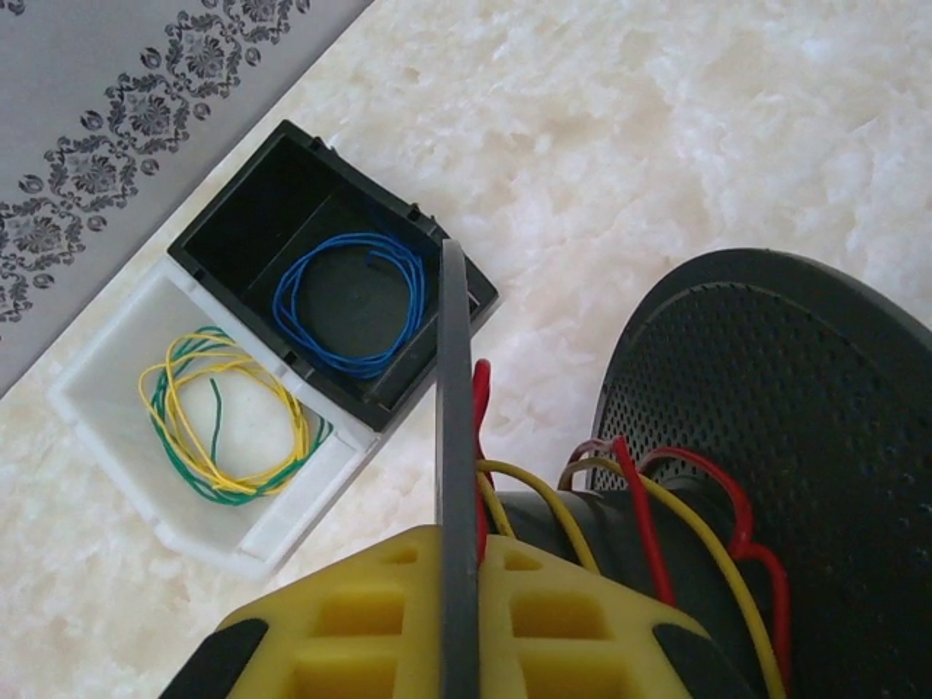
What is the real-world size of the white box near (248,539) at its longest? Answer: Best guess, 7.3 inches.
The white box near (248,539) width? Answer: About 4.7 inches.
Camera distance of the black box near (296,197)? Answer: Depth: 16.7 inches.
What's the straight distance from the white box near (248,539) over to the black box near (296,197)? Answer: Just about 9.5 inches.
